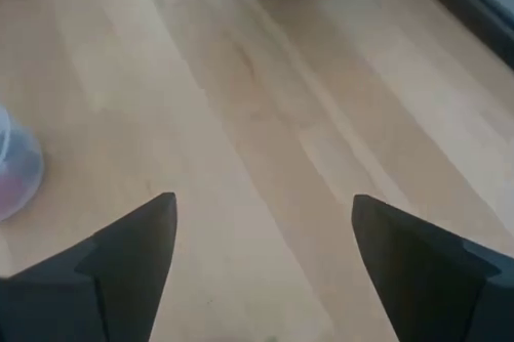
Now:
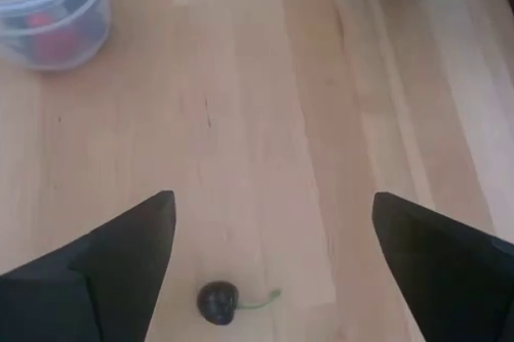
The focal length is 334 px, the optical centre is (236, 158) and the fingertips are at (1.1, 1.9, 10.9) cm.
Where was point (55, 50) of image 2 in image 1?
[2, 197]
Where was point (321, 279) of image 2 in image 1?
[311, 309]
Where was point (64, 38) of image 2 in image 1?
[4, 182]
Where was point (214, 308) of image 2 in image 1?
out of view
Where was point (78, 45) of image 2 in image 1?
[20, 184]
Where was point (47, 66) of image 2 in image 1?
[2, 215]
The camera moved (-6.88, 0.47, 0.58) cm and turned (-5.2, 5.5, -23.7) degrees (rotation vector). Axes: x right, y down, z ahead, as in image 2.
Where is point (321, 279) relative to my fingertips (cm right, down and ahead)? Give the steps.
In image 1: (311, 309)
Lens distortion: small
With the camera's turn undone = (311, 309) rotated by (5.2, -5.5, 23.7) degrees = (219, 284)
Shift in x = 219 - 321 = -102 px
Pixels from centre = 219 - 236 = -17 px
Depth = (focal length * move right - pixels from centre * move ahead) / shift = (334 * (-6.88) - (-17) * 0.58) / (-102) = (-2297.92 - (-9.86)) / (-102) = -2288.06 / (-102) = 22.4 cm
Right of the camera = (x - centre x) * depth / focal length = (321 - 236) * 22.4 / 334 = 5.7 cm
Down from the camera = (y - centre y) * depth / focal length = (279 - 158) * 22.4 / 334 = 8.1 cm
Offset = (right, down, depth) - fingertips = (5.7, 8.1, 22.4) - (1.1, 1.9, 10.9) = (4.6, 6.2, 11.5) cm
Would the fingertips close on that exact spot? no
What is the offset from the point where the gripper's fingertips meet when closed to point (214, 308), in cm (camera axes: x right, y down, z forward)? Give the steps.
In image 1: out of view, so can't triangulate
Depth by eye ≈ 18.9 cm
Right of the camera = (x - centre x) * depth / focal length = (214 - 236) * 18.9 / 334 = -1.2 cm
Down from the camera = (y - centre y) * depth / focal length = (308 - 158) * 18.9 / 334 = 8.5 cm
Offset = (right, down, depth) - fingertips = (-1.2, 8.5, 18.9) - (1.1, 1.9, 10.9) = (-2.3, 6.6, 8.0) cm
Would the fingertips close on that exact spot? no
